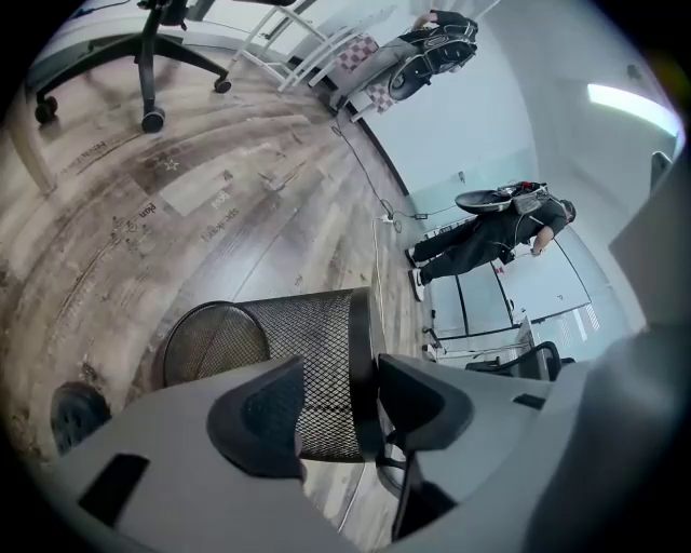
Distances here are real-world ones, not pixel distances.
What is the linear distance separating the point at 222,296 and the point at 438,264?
1497 millimetres

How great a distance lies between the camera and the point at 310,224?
1.863ft

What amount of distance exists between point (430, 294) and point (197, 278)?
2336 millimetres

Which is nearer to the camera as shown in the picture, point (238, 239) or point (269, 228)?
point (238, 239)

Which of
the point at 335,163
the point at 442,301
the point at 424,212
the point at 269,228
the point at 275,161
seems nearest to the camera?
the point at 269,228

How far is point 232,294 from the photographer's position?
31.6 centimetres

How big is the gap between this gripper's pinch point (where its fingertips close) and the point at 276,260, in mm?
378

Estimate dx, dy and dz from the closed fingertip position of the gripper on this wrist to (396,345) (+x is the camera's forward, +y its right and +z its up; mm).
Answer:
(768, 315, -335)

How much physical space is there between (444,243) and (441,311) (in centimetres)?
95.1

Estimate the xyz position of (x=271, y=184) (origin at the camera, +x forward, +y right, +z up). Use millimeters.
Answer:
(468, -227, 308)

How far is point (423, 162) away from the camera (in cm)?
203.9

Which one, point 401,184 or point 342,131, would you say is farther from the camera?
point 401,184

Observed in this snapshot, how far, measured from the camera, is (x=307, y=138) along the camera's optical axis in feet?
2.313

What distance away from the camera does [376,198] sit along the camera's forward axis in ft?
4.147

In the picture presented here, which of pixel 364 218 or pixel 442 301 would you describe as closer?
pixel 364 218

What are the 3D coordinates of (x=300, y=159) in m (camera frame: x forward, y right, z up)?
(0.619, -0.178, 0.527)

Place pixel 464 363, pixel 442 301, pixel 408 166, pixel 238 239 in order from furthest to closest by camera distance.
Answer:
1. pixel 408 166
2. pixel 442 301
3. pixel 464 363
4. pixel 238 239

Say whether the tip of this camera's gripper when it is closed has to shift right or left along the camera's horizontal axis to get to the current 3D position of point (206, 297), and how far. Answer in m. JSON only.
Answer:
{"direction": "left", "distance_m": 0.277}

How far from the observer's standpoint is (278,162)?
1.670 ft

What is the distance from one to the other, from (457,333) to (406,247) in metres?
1.088

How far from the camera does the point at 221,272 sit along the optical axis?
0.307 meters

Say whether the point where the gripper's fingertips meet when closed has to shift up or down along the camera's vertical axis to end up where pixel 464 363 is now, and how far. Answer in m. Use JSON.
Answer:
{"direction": "down", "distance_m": 0.630}

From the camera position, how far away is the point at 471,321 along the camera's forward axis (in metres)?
1.325

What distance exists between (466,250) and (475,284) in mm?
631

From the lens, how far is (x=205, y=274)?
0.279 metres

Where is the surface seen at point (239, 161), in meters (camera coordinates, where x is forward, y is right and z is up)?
(0.383, -0.307, 0.353)

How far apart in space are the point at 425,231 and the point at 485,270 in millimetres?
1699
